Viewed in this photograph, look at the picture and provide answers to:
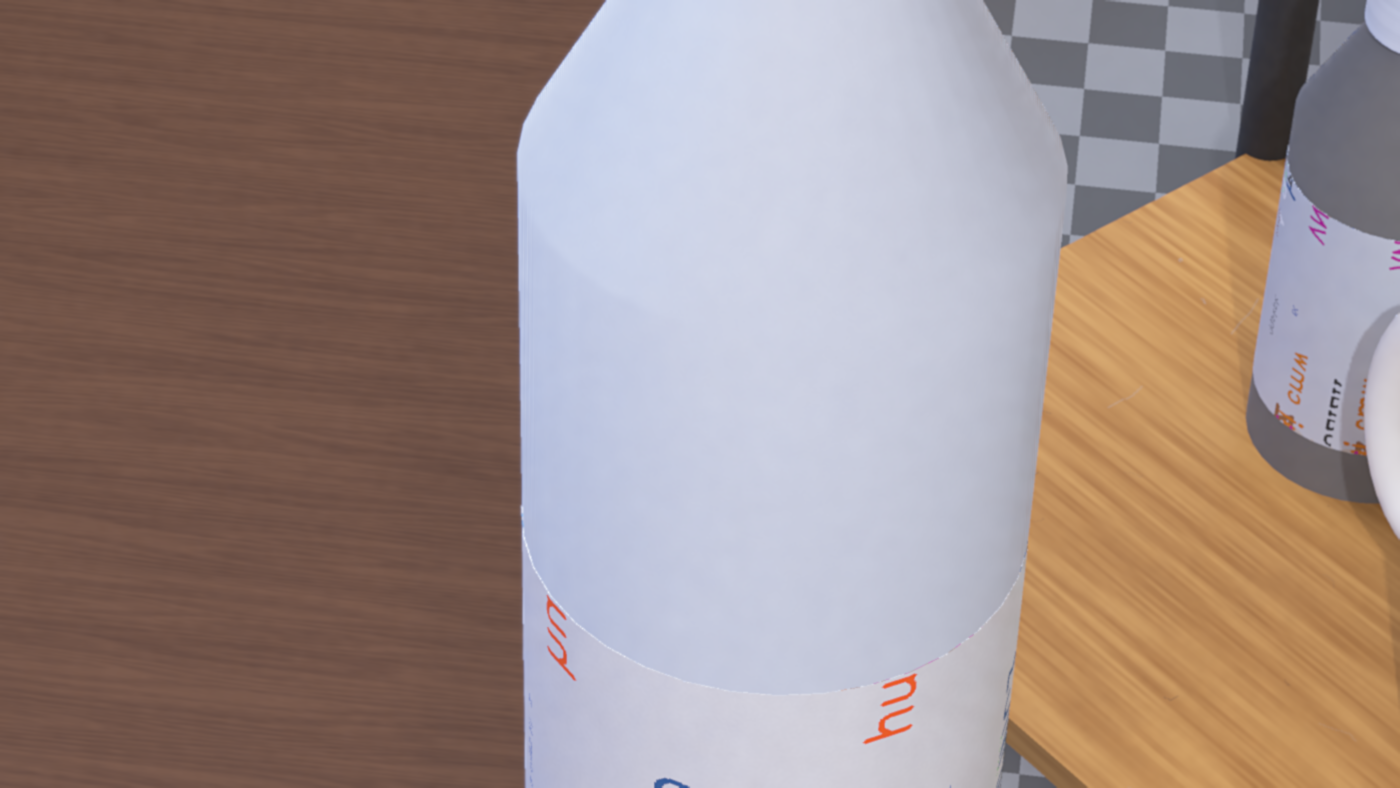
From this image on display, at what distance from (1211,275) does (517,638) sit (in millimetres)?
1153

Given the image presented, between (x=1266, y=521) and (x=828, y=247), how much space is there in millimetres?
327

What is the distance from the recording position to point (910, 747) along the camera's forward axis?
0.628m

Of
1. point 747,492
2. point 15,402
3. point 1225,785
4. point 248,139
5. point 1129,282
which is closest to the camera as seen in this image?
point 747,492

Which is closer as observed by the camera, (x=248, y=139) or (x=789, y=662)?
(x=789, y=662)

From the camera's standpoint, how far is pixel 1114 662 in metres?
0.823

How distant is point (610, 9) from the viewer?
0.574 metres

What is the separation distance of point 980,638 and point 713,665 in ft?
0.159

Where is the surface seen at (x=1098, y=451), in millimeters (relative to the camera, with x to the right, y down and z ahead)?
(94, 14, 875)

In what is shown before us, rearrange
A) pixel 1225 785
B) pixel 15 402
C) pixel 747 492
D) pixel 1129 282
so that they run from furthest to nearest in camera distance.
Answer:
pixel 15 402
pixel 1129 282
pixel 1225 785
pixel 747 492

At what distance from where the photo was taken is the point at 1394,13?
0.791 meters

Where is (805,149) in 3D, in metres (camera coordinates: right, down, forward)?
(0.016, -0.036, 0.552)

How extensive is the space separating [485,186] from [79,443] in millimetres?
334

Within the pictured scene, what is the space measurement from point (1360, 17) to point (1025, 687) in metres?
0.288

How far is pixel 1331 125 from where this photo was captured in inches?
31.90

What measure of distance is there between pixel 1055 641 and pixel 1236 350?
113mm

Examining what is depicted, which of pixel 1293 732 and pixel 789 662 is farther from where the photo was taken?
pixel 1293 732

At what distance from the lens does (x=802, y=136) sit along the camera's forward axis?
55.1 centimetres

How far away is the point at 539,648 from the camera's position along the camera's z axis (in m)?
0.641

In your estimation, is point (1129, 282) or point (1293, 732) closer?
point (1293, 732)

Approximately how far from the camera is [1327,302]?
0.831 m

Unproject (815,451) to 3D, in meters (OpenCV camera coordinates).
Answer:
(0.018, 0.009, 0.574)

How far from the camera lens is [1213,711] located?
2.665 feet
